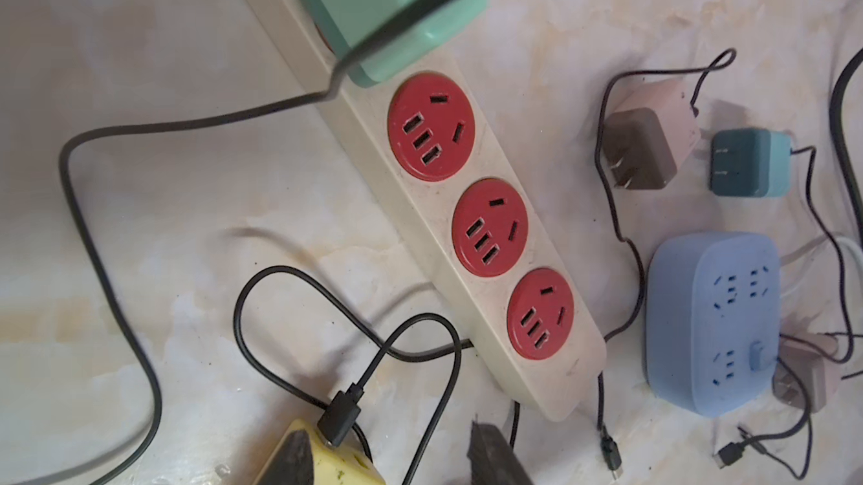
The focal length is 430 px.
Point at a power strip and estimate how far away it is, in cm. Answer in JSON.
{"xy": [518, 310], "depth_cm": 18.2}
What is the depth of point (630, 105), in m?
0.236
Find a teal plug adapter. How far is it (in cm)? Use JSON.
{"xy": [751, 154], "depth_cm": 27.3}
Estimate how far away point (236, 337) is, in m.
0.160
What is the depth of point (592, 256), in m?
0.245
